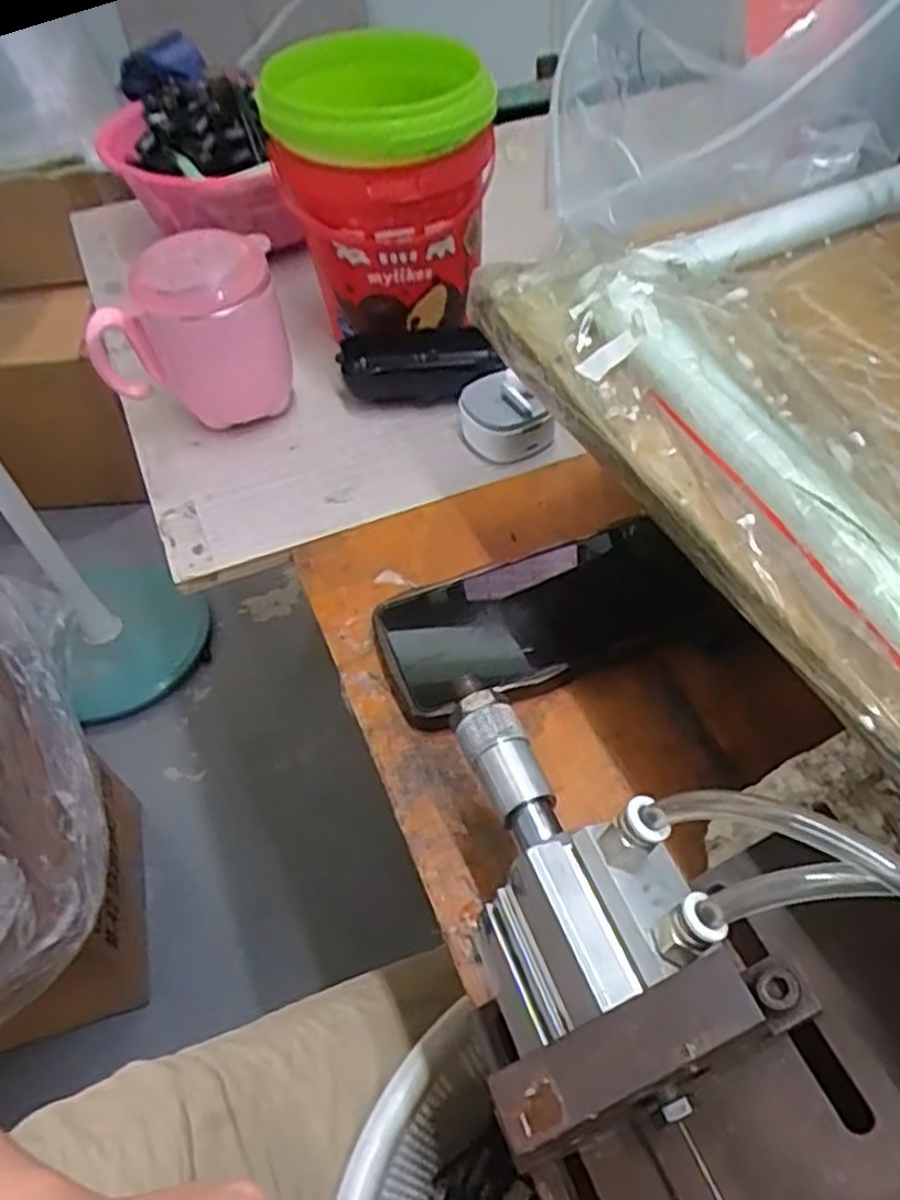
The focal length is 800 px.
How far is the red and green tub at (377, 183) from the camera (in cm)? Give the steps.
Endpoints: (375, 28), (375, 336)
Physical size ≈ 19.8 cm
Size in pixels = 336 - 28 = 308 px
Depth = focal length * physical size / size in pixels = 800 * 19.8 / 308 = 51.4 cm
